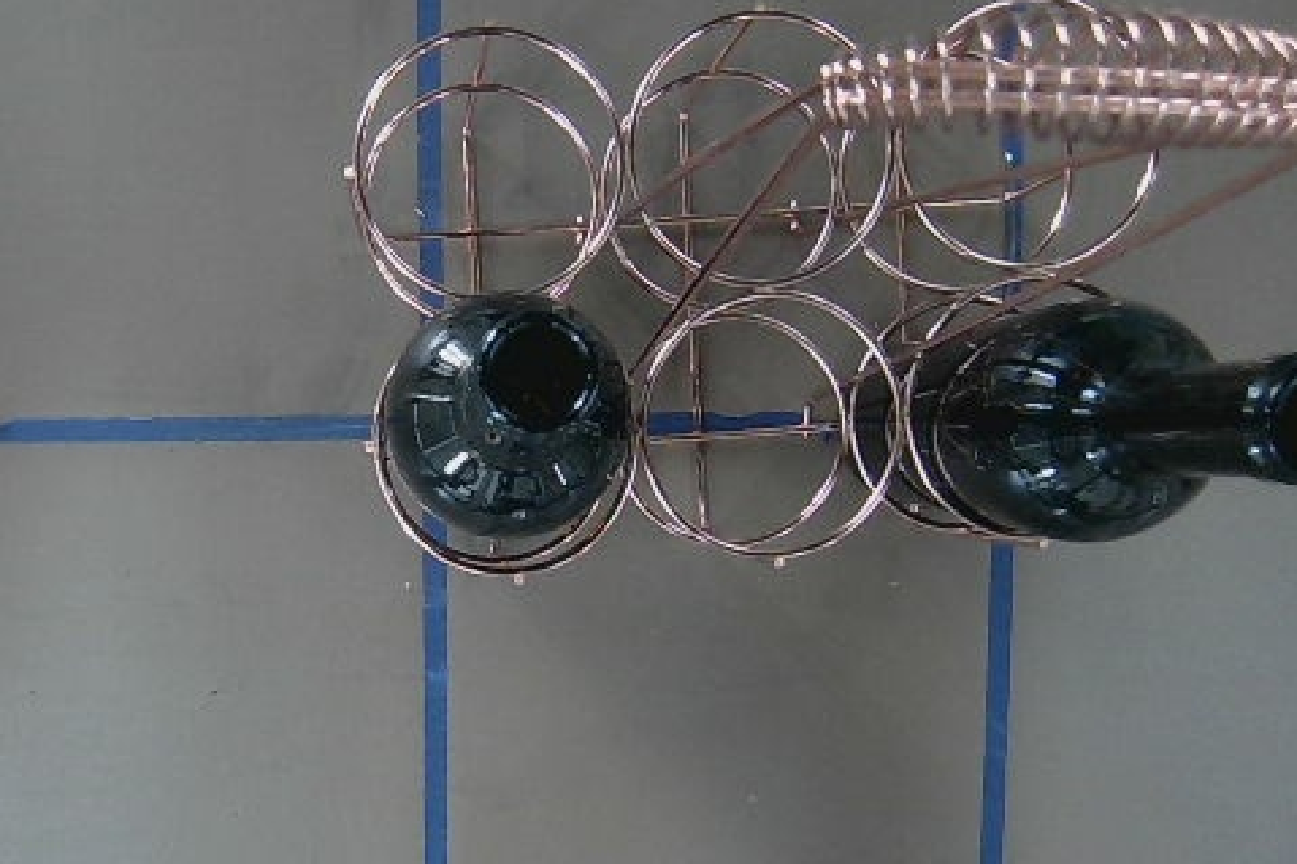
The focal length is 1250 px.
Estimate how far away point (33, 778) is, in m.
0.527
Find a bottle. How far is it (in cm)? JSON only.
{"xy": [504, 394], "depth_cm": 26.3}
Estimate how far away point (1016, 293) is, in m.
0.512
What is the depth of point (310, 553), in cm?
52.2
